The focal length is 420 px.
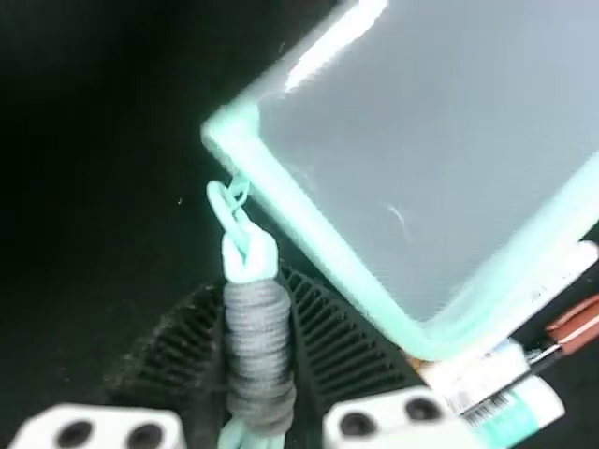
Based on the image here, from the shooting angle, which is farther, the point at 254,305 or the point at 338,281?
the point at 338,281

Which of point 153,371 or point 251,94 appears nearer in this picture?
point 153,371

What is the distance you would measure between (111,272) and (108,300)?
0.43 inches

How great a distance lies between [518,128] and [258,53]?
0.112 m

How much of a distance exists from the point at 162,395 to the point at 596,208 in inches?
7.71

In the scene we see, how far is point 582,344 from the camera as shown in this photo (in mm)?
201

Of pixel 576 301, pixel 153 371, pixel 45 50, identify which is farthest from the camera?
pixel 576 301

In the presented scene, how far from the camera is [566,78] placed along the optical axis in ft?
0.589

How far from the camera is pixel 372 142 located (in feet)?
0.554

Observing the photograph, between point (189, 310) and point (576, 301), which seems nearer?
point (189, 310)

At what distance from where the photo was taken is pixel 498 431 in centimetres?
18.0

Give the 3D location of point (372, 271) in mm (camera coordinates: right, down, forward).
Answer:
(33, 22, 177)

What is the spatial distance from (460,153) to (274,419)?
0.127m

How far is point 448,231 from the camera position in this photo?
7.08 inches

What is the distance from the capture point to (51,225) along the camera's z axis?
15.3 centimetres

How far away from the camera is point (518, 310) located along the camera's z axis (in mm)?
183

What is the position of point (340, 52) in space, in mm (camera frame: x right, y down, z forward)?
(18, -63, 162)

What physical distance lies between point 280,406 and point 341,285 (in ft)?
0.204

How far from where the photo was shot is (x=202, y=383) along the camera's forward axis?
87mm

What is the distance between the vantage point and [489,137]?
17.7 centimetres

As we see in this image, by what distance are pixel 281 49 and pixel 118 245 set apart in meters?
0.095

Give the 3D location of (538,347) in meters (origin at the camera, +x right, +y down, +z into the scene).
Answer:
(0.109, 0.057, 0.190)

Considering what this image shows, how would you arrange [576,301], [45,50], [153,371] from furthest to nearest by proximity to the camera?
[576,301] → [45,50] → [153,371]
